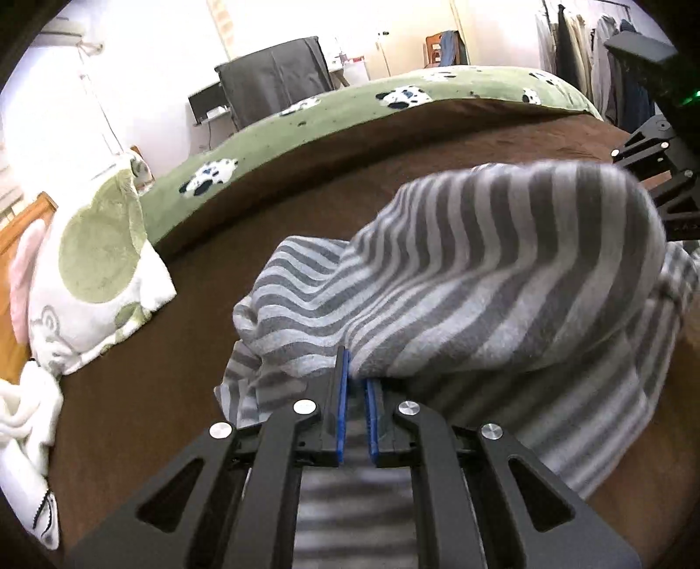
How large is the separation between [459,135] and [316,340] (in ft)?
1.803

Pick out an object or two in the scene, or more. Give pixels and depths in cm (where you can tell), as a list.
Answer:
- green-and-white pillow [96,272]
- brown bed cover [145,394]: 26.1 cm
- grey-and-white striped garment [502,272]
- dark chair [275,74]: 80.3 cm

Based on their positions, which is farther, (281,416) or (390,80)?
(390,80)

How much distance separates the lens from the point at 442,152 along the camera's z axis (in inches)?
17.63

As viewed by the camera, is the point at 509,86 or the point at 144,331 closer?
the point at 144,331

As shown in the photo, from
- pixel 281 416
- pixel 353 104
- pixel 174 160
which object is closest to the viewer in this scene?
pixel 281 416

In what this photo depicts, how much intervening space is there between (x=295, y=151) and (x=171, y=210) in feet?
0.862

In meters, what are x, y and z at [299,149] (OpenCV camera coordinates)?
(-0.088, -0.239, 0.410)

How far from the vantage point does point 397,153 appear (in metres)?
0.471

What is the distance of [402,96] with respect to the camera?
0.417 meters

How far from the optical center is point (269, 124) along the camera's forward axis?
0.447 metres

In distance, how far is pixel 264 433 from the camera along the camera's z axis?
0.199 feet

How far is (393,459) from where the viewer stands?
6.0 centimetres

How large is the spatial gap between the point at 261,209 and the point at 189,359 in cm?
30.0

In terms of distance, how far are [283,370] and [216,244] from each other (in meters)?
0.390

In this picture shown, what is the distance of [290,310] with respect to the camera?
0.149 metres

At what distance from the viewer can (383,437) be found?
0.066 metres

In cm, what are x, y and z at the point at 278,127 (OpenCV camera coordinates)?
(-14.0, -30.9, 43.4)
